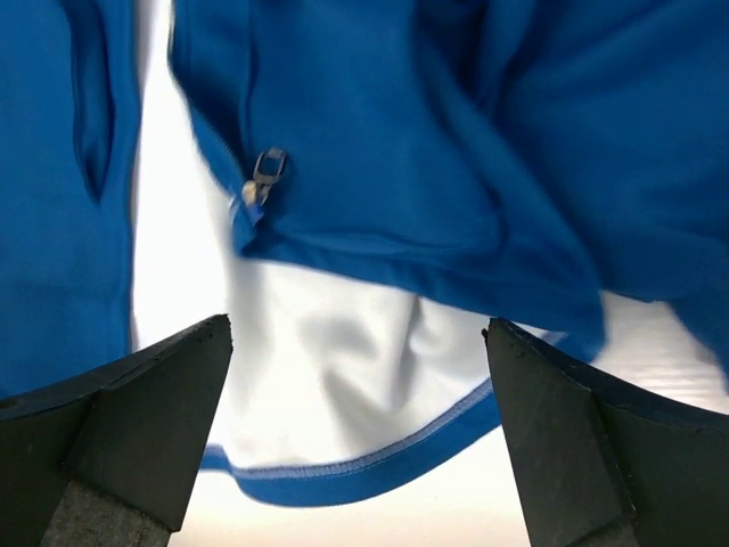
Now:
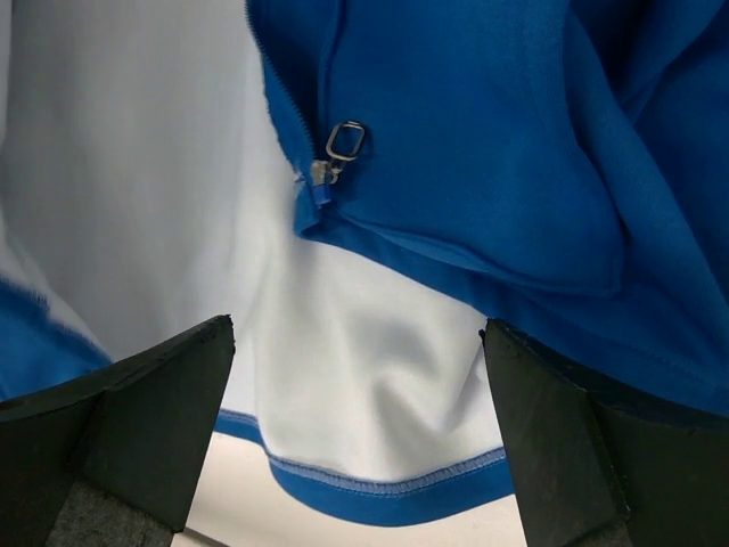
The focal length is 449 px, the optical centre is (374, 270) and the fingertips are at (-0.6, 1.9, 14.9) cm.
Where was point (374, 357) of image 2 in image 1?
[320, 352]
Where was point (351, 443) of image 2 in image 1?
[311, 435]
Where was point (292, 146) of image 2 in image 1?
[224, 175]
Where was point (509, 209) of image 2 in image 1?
[409, 194]
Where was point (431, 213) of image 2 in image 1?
[349, 212]
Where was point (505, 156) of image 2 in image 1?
[399, 154]
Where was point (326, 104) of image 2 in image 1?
[248, 136]
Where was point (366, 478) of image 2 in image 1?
[328, 461]
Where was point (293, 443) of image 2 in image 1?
[258, 451]
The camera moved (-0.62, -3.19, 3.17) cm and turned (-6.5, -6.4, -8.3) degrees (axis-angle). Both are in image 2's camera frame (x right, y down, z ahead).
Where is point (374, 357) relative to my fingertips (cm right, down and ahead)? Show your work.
In image 1: (320, 352)
Lens distortion: small
Corrected for the turn = (320, 352) rotated by (6.5, 6.4, 8.3) degrees = (363, 295)
Disparity in y = 295 - 357 = -62 px
Pixels from centre = 295 - 270 = 25 px
Depth = (focal length · move down - pixels from centre · move ahead) / disparity = (449 · (-3.19) - 25 · 3.17) / (-62) = (-1432.31 - 79.25) / (-62) = -1511.56 / (-62) = 24.4 cm
Right of the camera = (x - centre x) · depth / focal length = (374 - 374) · 24.4 / 449 = 0.0 cm
Down from the camera = (y - centre y) · depth / focal length = (357 - 270) · 24.4 / 449 = 4.7 cm
Offset = (right, down, depth) - fingertips = (0.0, 4.7, 24.4) - (-0.6, 1.9, 14.9) = (0.6, 2.8, 9.5) cm
Would the fingertips close on that exact spot? no
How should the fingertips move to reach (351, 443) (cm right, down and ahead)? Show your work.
In image 1: (311, 435)
Lens distortion: small
Corrected for the turn = (311, 435) rotated by (6.5, 6.4, 8.3) degrees = (344, 371)
Disparity in y = 371 - 443 = -72 px
Pixels from centre = 371 - 270 = 101 px
Depth = (focal length · move down - pixels from centre · move ahead) / disparity = (449 · (-3.19) - 101 · 3.17) / (-72) = (-1432.31 - 320.17) / (-72) = -1752.48 / (-72) = 24.3 cm
Right of the camera = (x - centre x) · depth / focal length = (351 - 374) · 24.3 / 449 = -1.2 cm
Down from the camera = (y - centre y) · depth / focal length = (443 - 270) · 24.3 / 449 = 9.4 cm
Offset = (right, down, depth) - fingertips = (-1.2, 9.4, 24.3) - (-0.6, 1.9, 14.9) = (-0.6, 7.5, 9.4) cm
Would the fingertips close on that exact spot? no
